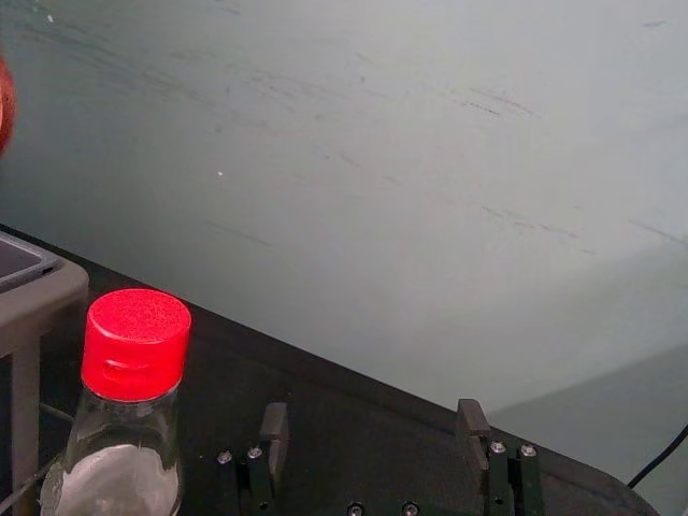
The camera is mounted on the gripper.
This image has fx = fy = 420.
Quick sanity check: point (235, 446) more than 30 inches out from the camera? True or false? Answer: false
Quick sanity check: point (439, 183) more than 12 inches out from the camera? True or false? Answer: true
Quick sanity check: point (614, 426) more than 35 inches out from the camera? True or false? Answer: false
